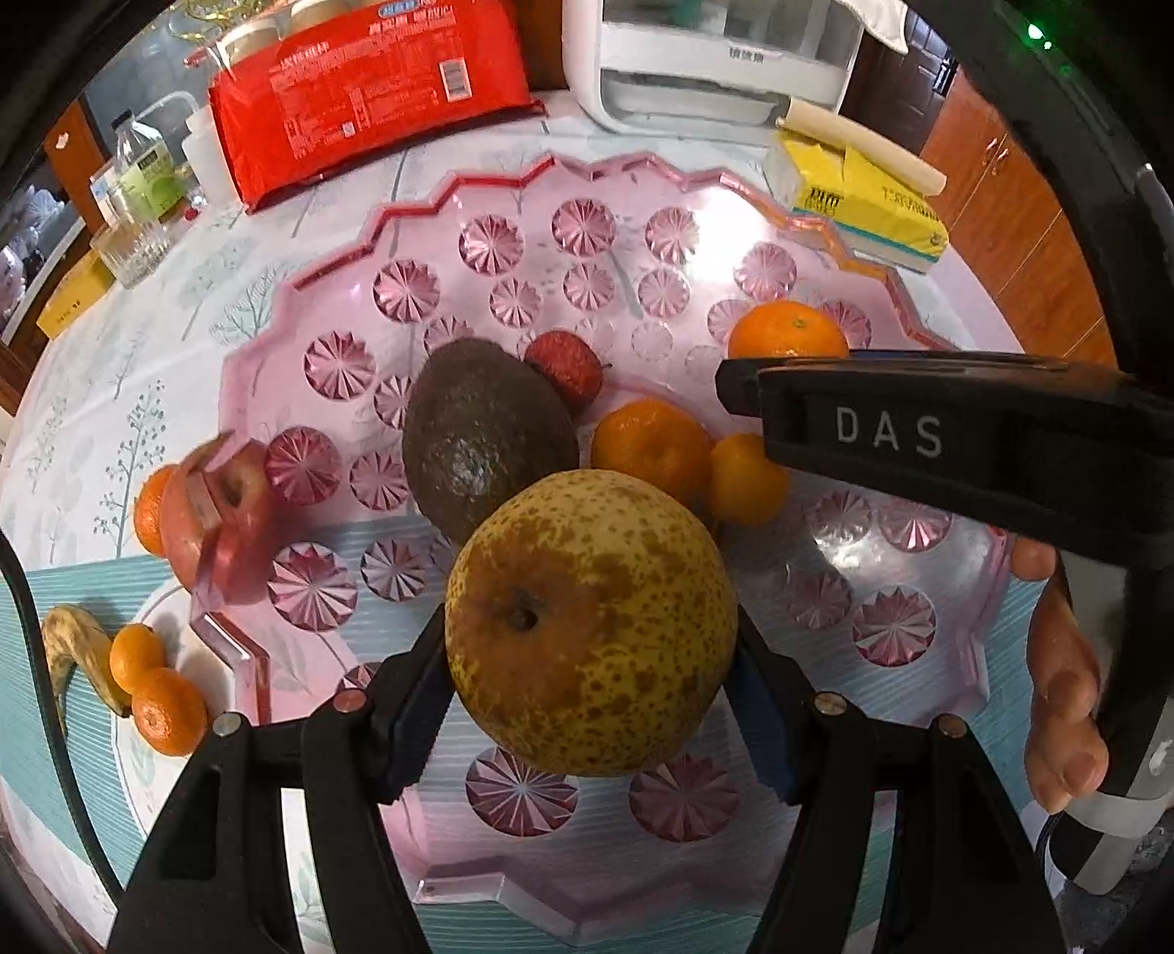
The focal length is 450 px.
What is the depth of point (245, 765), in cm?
5.2
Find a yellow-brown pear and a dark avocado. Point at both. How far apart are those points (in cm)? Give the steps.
Yellow-brown pear: at (593, 607), depth ~ 7.8 cm
Dark avocado: at (486, 425), depth ~ 12.6 cm
Offset in the image plane ~ 5.0 cm
Depth offset = 12.6 - 7.8 = 4.8 cm
Distance = sqrt(offset in the image plane**2 + depth offset**2) = sqrt(5.0**2 + 4.8**2) = 6.9 cm
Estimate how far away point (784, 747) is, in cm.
6.5
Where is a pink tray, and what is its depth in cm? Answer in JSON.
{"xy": [642, 256], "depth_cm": 18.5}
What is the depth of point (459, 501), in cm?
12.7
